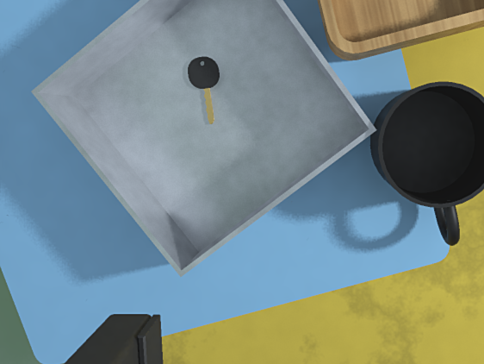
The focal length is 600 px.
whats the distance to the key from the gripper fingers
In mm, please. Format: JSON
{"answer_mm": 380}
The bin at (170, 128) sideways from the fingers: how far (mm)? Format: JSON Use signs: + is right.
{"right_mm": -127}
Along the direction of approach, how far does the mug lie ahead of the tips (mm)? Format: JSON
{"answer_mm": 353}
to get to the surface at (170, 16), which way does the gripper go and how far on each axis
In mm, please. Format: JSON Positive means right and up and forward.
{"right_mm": -122, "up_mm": 137, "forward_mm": 359}
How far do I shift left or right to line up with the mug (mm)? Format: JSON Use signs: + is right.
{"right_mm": 101}
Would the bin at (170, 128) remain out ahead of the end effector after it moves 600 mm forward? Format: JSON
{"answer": false}
